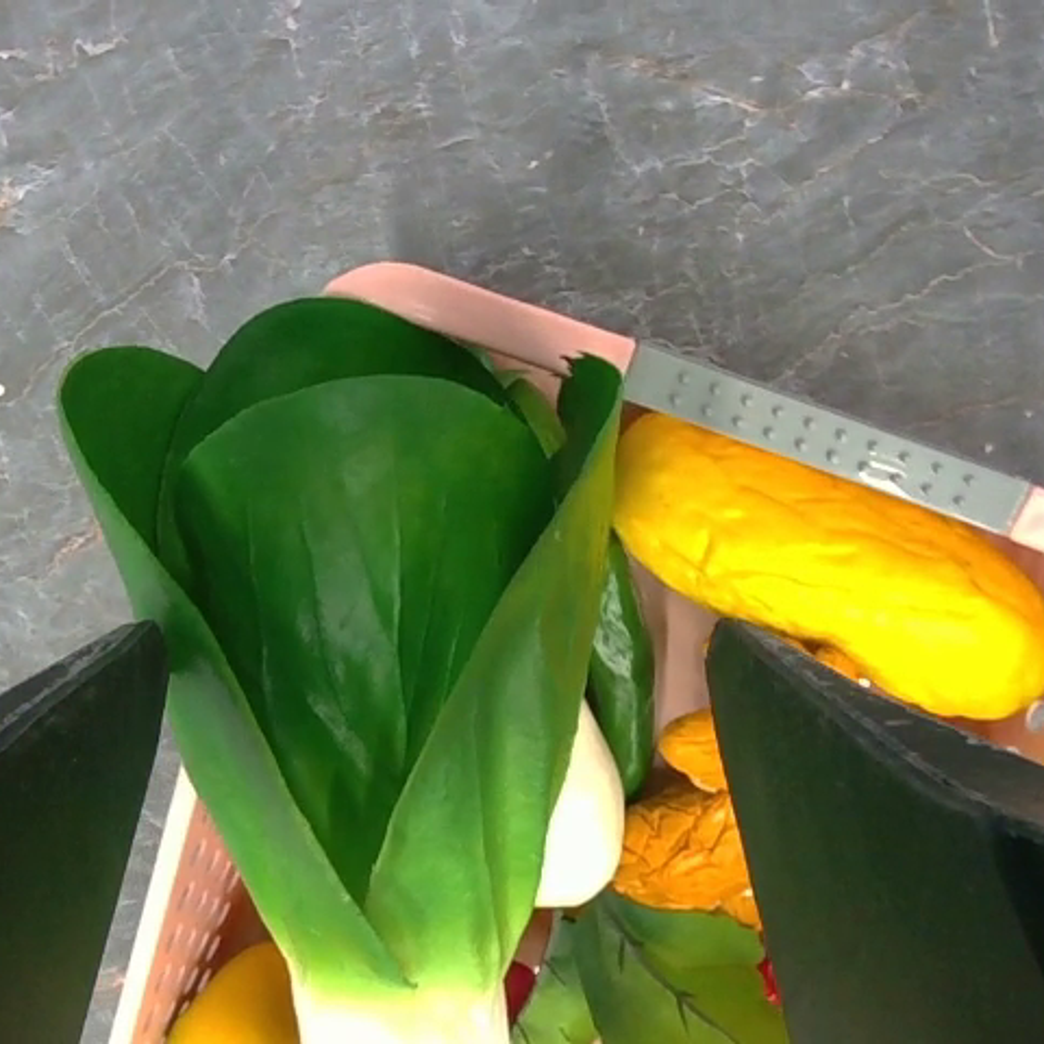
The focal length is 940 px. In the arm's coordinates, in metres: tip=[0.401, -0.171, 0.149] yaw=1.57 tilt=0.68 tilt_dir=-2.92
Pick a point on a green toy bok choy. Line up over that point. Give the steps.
Green toy bok choy: pixel (359, 542)
Where the gripper would land: (435, 642)
Gap right in the picture ≈ -0.009 m
Gap up in the picture ≈ 0.019 m
Picture right, in the arm's axes = (cos(yaw), sin(yaw)) = (cos(1.57), sin(1.57)) = (0.001, 1.000)
Picture up, in the arm's axes = (-sin(yaw), cos(yaw)) = (-1.000, 0.001)
Move = gap right · picture right + gap up · picture up = -0.009 · (0.001, 1.000) + 0.019 · (-1.000, 0.001) = (-0.019, -0.009) m
Target = tip + move = (0.401, -0.171) + (-0.019, -0.009) = (0.382, -0.180) m
Length of the move = √((-0.019)² + (-0.009)²) = 0.021 m
Already lined up (within 0.02 m)? 0.021 ≥ 0.02, so no
